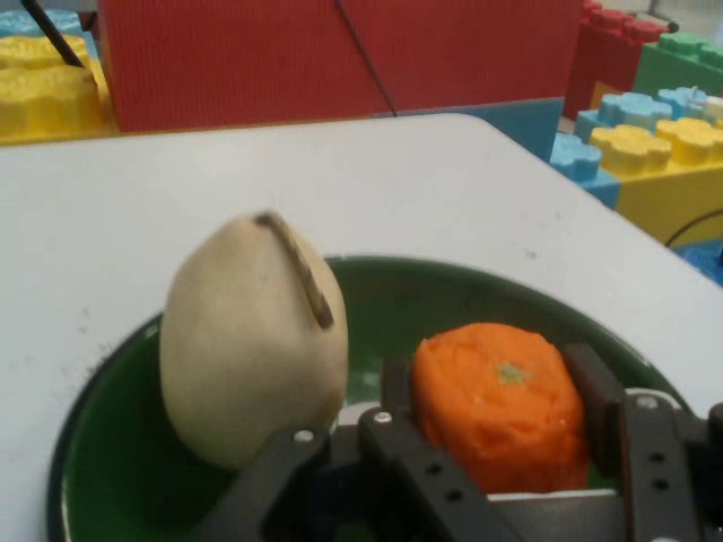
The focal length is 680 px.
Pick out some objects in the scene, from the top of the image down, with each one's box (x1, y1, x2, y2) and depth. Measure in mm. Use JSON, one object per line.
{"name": "red toy block", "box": [99, 0, 582, 131], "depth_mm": 723}
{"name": "red toy block", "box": [564, 2, 668, 119], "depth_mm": 2085}
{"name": "blue toy block", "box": [0, 9, 82, 38], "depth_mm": 932}
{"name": "green toy block", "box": [633, 33, 723, 96], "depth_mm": 1842}
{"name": "yellow toy block", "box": [0, 35, 90, 69], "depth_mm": 817}
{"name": "yellow toy block", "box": [589, 81, 624, 110], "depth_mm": 2145}
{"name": "blue toy block", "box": [656, 87, 715, 124], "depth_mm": 1371}
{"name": "blue toy block", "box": [575, 93, 672, 143], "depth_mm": 1297}
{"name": "blue toy block", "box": [398, 97, 563, 163], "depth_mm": 960}
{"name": "yellow toy block", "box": [591, 119, 723, 245], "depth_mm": 1142}
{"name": "blue toy block", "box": [550, 133, 620, 209], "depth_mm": 1075}
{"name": "beige toy pear", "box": [160, 212, 348, 469], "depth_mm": 214}
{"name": "dark green bowl", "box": [47, 257, 680, 542], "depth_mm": 233}

